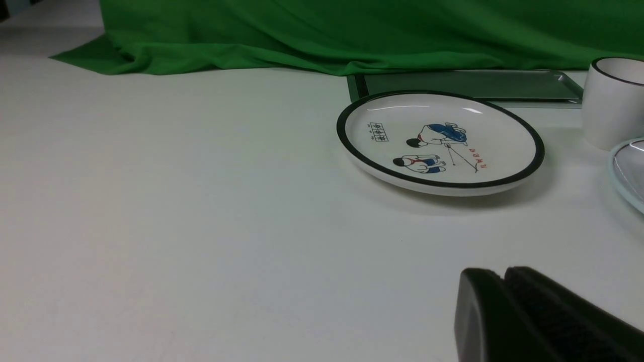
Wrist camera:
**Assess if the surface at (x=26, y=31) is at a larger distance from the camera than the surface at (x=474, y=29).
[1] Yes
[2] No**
1

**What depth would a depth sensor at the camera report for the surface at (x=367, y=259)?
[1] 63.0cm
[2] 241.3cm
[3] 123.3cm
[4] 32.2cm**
4

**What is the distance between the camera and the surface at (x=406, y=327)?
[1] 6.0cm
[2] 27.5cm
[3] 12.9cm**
2

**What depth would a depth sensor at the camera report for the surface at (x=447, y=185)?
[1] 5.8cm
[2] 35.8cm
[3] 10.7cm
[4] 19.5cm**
2

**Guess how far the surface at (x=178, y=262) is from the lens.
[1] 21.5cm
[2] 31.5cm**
2

